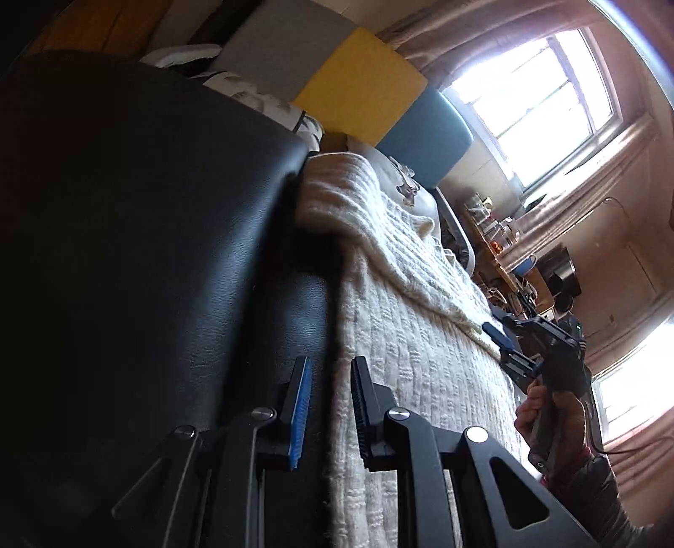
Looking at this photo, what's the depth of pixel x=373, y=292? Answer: 224 millimetres
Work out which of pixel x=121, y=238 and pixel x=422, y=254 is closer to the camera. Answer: pixel x=121, y=238
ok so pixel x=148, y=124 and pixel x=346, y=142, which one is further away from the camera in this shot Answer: pixel x=346, y=142
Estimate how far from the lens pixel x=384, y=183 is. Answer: 837 millimetres
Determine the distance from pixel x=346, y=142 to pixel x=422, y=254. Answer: 769 millimetres
